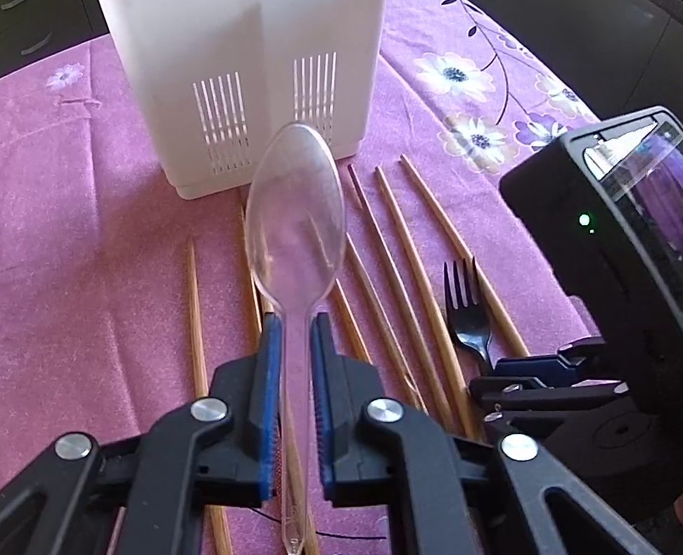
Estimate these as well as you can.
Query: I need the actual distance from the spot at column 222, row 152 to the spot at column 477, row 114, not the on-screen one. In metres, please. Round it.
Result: Around 0.21 m.
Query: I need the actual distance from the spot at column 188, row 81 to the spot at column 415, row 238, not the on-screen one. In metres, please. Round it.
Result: Around 0.16 m.
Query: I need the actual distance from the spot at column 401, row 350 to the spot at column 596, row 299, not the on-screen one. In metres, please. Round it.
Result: Around 0.15 m.
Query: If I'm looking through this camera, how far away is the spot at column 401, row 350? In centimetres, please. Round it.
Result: It's roughly 24 cm from the lens.
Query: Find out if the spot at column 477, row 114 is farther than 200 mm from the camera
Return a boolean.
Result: true
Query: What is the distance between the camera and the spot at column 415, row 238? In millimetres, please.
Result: I'd estimate 271 mm.
